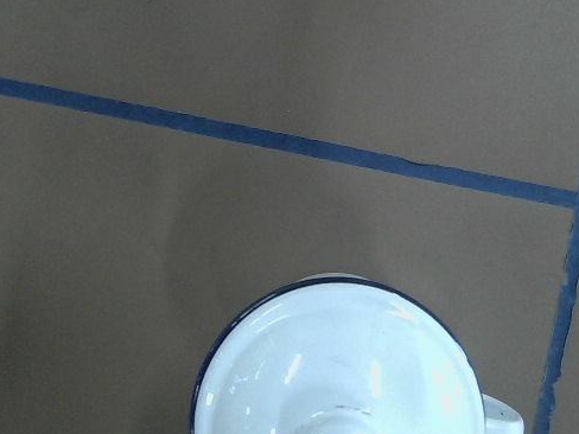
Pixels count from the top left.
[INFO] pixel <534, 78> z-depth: 12 inches
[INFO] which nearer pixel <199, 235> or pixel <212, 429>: Pixel <212, 429>
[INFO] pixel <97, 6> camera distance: 13 inches
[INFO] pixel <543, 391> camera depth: 12 inches
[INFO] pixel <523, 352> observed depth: 12 inches
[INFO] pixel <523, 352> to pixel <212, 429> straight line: 7 inches
